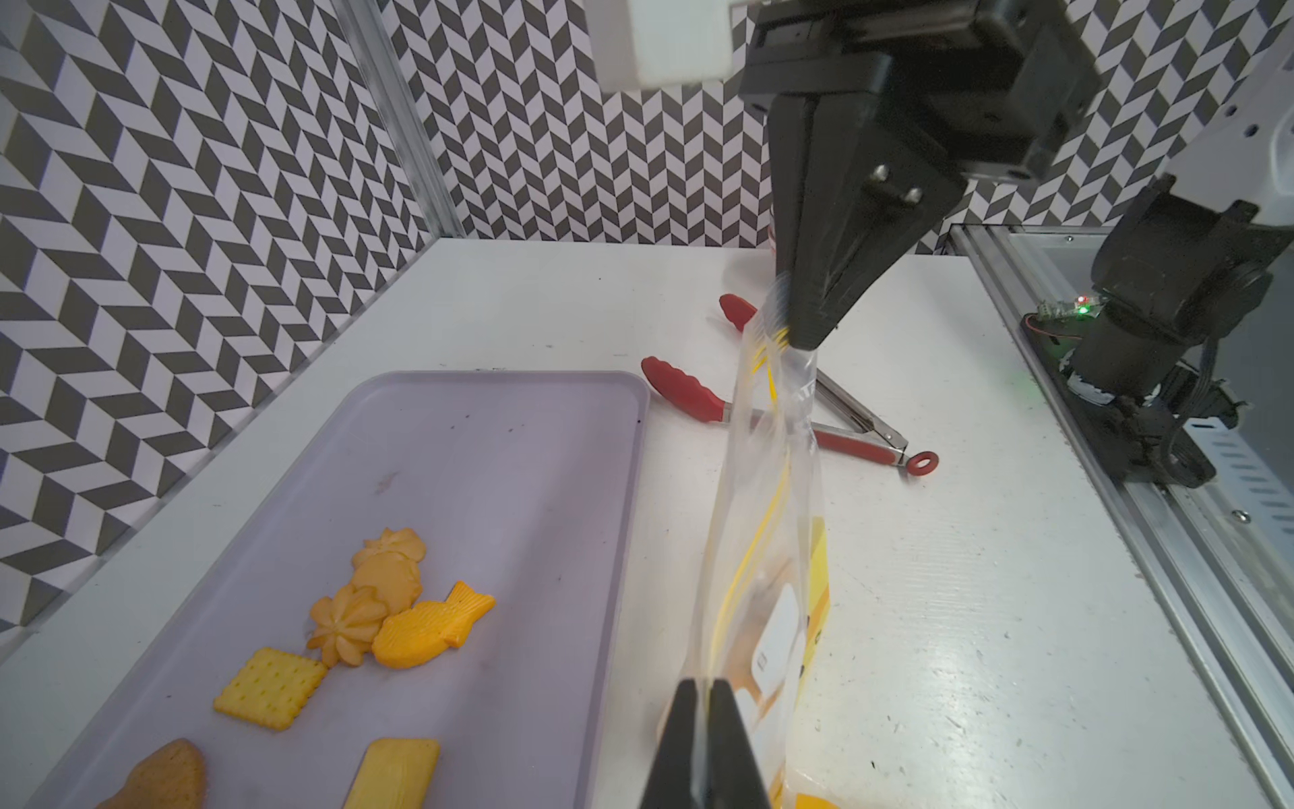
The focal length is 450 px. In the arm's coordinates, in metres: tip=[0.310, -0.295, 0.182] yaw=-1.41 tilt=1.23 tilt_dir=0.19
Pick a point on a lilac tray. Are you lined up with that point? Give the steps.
Lilac tray: pixel (490, 476)
Going straight down, the gripper lands at: (699, 793)
Offset right in the picture ≈ -0.153 m
Offset up in the picture ≈ 0.184 m
Picture right, in the arm's axes = (cos(yaw), sin(yaw)) = (cos(-1.41), sin(-1.41)) = (0.160, -0.987)
Picture up, in the arm's axes = (-sin(yaw), cos(yaw)) = (0.987, 0.160)
Move = offset right × picture right + offset up × picture up = -0.153 × (0.160, -0.987) + 0.184 × (0.987, 0.160) = (0.157, 0.180) m
Goal = tip + move = (0.310, -0.295) + (0.157, 0.180) = (0.467, -0.115) m
Length of the move = √(0.157² + 0.180²) = 0.239 m
Lined up (within 0.02 m)? 0.239 ≥ 0.02, so no
